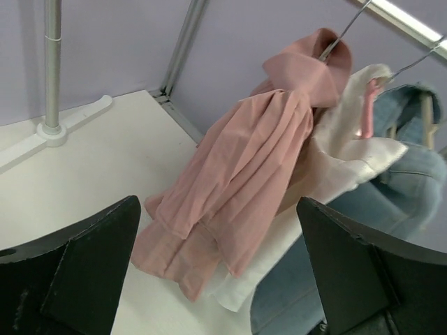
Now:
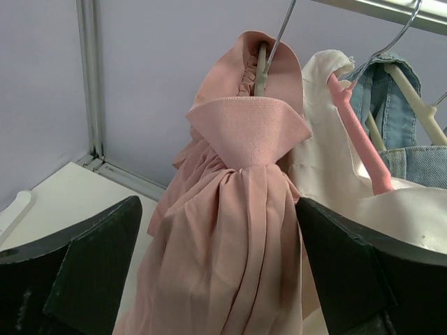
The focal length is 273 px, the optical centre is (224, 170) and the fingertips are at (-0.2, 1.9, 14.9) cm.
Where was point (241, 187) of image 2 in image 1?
[285, 97]
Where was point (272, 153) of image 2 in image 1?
[308, 90]
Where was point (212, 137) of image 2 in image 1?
[277, 74]
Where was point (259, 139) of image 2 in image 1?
[304, 79]
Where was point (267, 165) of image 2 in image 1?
[302, 94]
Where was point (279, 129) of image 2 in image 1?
[317, 79]
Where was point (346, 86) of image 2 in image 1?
[377, 86]
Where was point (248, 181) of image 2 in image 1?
[290, 95]
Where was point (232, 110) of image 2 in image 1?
[296, 61]
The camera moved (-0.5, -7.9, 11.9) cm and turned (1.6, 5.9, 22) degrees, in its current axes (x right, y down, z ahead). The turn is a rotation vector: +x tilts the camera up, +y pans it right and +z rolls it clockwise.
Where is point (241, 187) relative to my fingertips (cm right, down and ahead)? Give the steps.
Same point in image 1: (285, 97)
Lens distortion: small
With the camera's turn undone = (285, 97) rotated by (-1.6, -5.9, -22) degrees = (227, 94)
Shift in y = 94 - 187 = -93 px
Pixels from centre = 94 - 170 = -76 px
Depth = (focal length * move down - pixels from centre * move ahead) / shift = (273 * (-7.9) - (-76) * 11.9) / (-93) = (-2156.7 - (-904.4)) / (-93) = -1252.3 / (-93) = 13.5 cm
Right of the camera = (x - centre x) * depth / focal length = (241 - 224) * 13.5 / 273 = 0.8 cm
Down from the camera = (y - centre y) * depth / focal length = (187 - 170) * 13.5 / 273 = 0.8 cm
From the fingertips = (right, down, depth) - fingertips = (0.8, 0.8, 13.5) - (-0.2, 1.9, 14.9) = (1.0, -1.1, -1.4) cm
Between the fingers? maybe
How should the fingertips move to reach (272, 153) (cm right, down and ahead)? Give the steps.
Same point in image 1: (308, 90)
Lens distortion: small
With the camera's turn undone = (308, 90) rotated by (-1.6, -5.9, -22) degrees = (245, 80)
Shift in y = 80 - 153 = -73 px
Pixels from centre = 80 - 170 = -90 px
Depth = (focal length * move down - pixels from centre * move ahead) / shift = (273 * (-7.9) - (-90) * 11.9) / (-73) = (-2156.7 - (-1071)) / (-73) = -1085.7 / (-73) = 14.9 cm
Right of the camera = (x - centre x) * depth / focal length = (272 - 224) * 14.9 / 273 = 2.6 cm
Down from the camera = (y - centre y) * depth / focal length = (153 - 170) * 14.9 / 273 = -0.9 cm
From the fingertips = (right, down, depth) - fingertips = (2.6, -0.9, 14.9) - (-0.2, 1.9, 14.9) = (2.8, -2.8, 0.0) cm
Between the fingers? no
